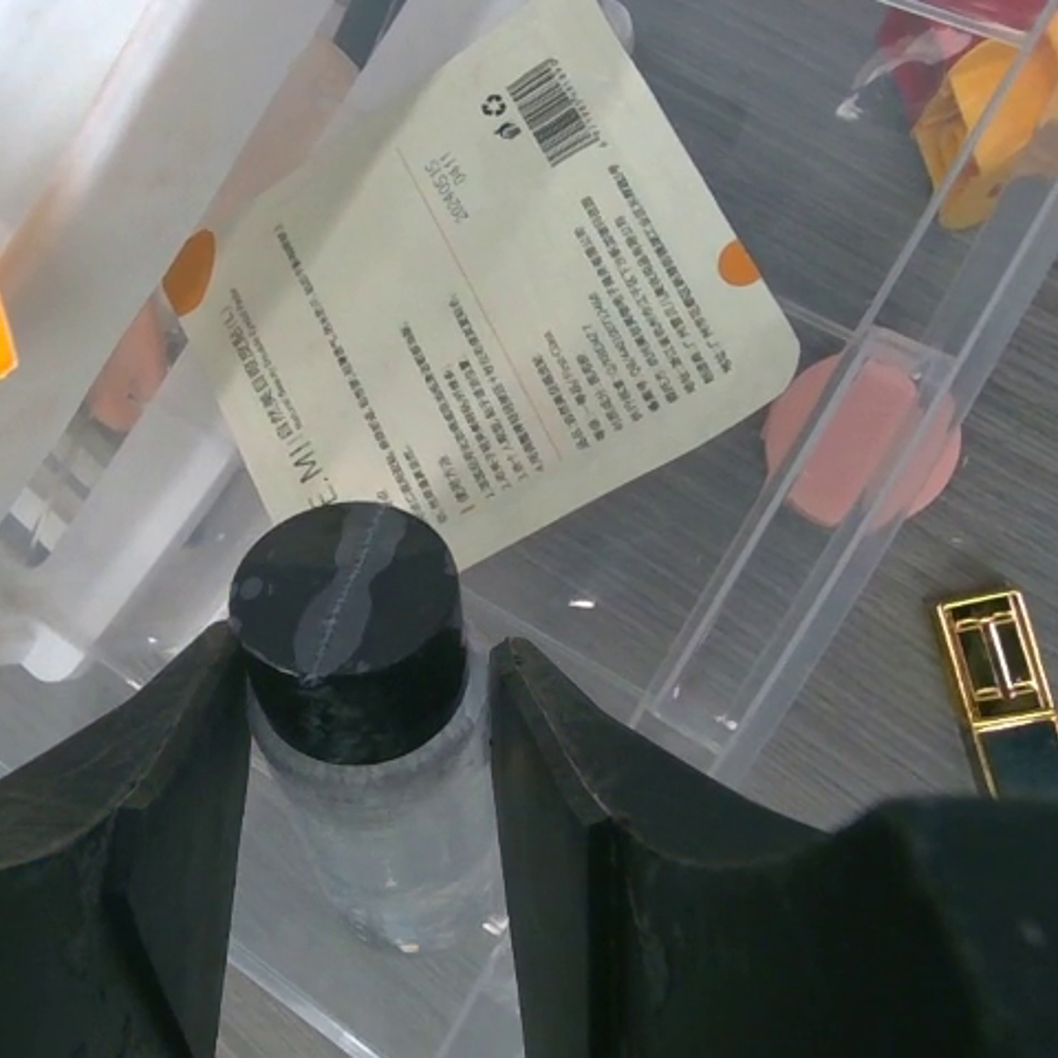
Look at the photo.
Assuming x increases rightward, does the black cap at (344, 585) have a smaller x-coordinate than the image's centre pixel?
yes
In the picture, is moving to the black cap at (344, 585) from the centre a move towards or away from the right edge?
away from
